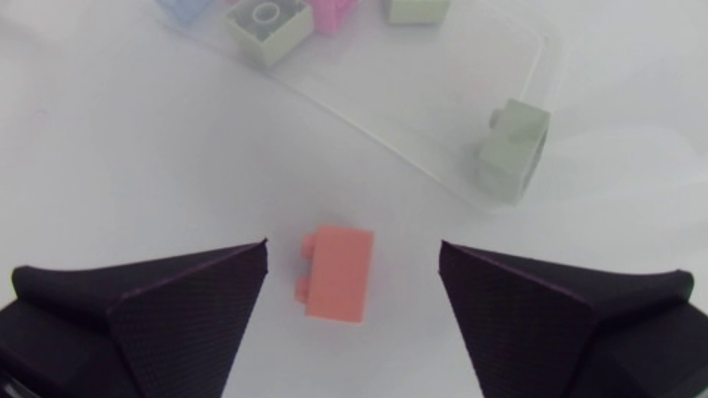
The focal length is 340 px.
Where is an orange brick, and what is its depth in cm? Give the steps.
Position in the image: (339, 274)
Opposite edges: (308, 269), (366, 277)
Size in pixels = √((366 - 308)² + (277 - 269)²) = 59 px
Real size ≈ 1.9 cm
Depth = focal length · real size / size in pixels = 340 · 1.9 / 59 = 10.9 cm
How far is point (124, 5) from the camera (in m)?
0.176
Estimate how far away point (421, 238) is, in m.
0.139
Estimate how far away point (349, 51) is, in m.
0.166
